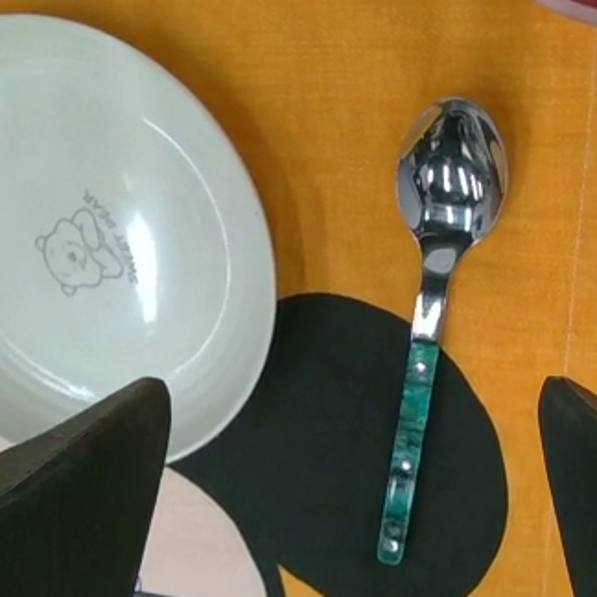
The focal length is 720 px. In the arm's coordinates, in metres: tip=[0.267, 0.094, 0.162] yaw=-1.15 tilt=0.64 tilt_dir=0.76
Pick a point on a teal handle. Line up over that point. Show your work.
Teal handle: at (426, 352)
Where the gripper would land: (438, 253)
Offset right in the image ≈ -0.004 m
Offset up in the image ≈ -0.044 m
Image right, in the arm's axes = (cos(yaw), sin(yaw)) = (cos(-1.15), sin(-1.15)) = (0.408, -0.913)
Image up, in the arm's axes = (-sin(yaw), cos(yaw)) = (0.913, 0.408)
Move = offset right * image right + offset up * image up = -0.004 * (0.408, -0.913) + (-0.044) * (0.913, 0.408) = (-0.042, -0.014) m
New position = tip + move = (0.267, 0.094) + (-0.042, -0.014) = (0.225, 0.080) m
Length of the move = sqrt((-0.042)^2 + (-0.014)^2) = 0.044 m
Lined up before moving (within 0.02 m)? 0.044 >= 0.02, so no
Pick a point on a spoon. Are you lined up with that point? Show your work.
Spoon: at (454, 174)
Where the gripper would land: (438, 253)
Offset right in the image ≈ 0.005 m
Offset up in the image ≈ 0.032 m
Image right, in the arm's axes = (cos(yaw), sin(yaw)) = (cos(-1.15), sin(-1.15)) = (0.408, -0.913)
Image up, in the arm's axes = (-sin(yaw), cos(yaw)) = (0.913, 0.408)
Move = offset right * image right + offset up * image up = 0.005 * (0.408, -0.913) + 0.032 * (0.913, 0.408) = (0.031, 0.008) m
New position = tip + move = (0.267, 0.094) + (0.031, 0.008) = (0.298, 0.102) m
Length of the move = sqrt(0.031^2 + 0.008^2) = 0.032 m
Lined up (within 0.02 m)? 0.032 >= 0.02, so no
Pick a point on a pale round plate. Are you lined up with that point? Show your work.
Pale round plate: at (61, 229)
Where the gripper would land: (438, 253)
Offset right in the image ≈ -0.171 m
Offset up in the image ≈ -0.003 m
Image right, in the arm's axes = (cos(yaw), sin(yaw)) = (cos(-1.15), sin(-1.15)) = (0.408, -0.913)
Image up, in the arm's axes = (-sin(yaw), cos(yaw)) = (0.913, 0.408)
Move = offset right * image right + offset up * image up = -0.171 * (0.408, -0.913) + (-0.003) * (0.913, 0.408) = (-0.073, 0.155) m
New position = tip + move = (0.267, 0.094) + (-0.073, 0.155) = (0.194, 0.249) m
Length of the move = sqrt((-0.073)^2 + 0.155^2) = 0.171 m
Lined up (within 0.02 m)? 0.171 >= 0.02, so no
